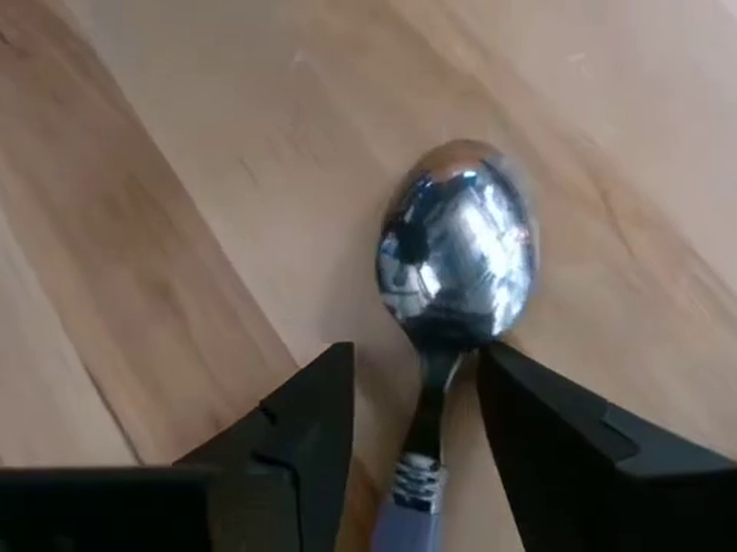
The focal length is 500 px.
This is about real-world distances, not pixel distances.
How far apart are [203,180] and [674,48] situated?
0.117 meters

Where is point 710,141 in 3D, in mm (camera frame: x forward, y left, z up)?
(110, -77, 30)

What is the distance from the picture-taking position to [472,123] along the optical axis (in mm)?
117

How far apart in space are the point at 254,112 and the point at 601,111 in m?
0.083

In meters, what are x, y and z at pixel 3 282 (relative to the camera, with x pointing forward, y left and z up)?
(0.124, 0.090, -0.002)

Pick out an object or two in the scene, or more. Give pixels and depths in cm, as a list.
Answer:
- silver spoon [453, 269]: 9.8 cm

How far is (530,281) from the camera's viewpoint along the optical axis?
104 mm

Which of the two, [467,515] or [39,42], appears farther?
[39,42]

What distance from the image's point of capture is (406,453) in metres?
0.099

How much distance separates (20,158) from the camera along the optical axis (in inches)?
5.12

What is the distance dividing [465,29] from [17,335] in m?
0.132

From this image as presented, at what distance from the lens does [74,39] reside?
135 millimetres

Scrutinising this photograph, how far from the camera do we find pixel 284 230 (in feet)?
0.387

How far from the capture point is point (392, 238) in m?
0.103

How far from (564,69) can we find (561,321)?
6.0 cm

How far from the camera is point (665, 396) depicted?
0.101m

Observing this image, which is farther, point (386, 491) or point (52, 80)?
point (52, 80)
